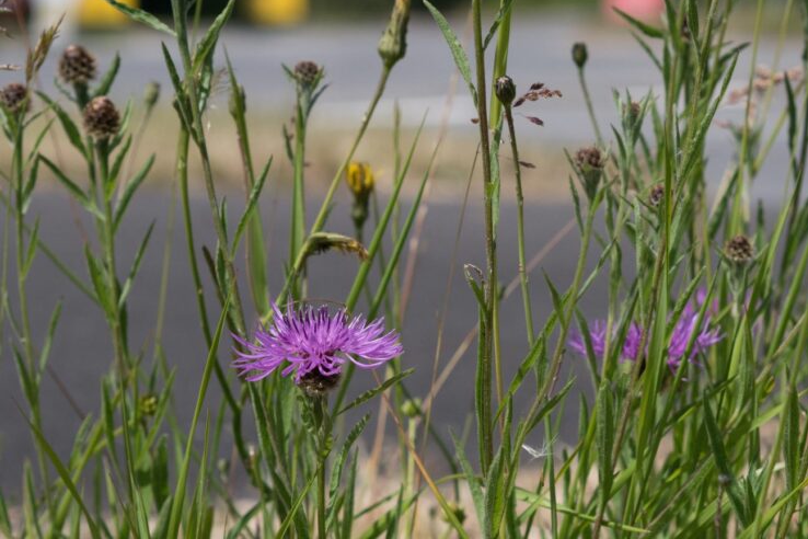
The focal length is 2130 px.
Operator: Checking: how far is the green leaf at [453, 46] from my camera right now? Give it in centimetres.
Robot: approximately 46.7 centimetres
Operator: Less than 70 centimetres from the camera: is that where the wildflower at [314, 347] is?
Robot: yes
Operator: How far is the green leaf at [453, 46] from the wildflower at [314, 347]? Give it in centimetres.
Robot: approximately 7.8 centimetres
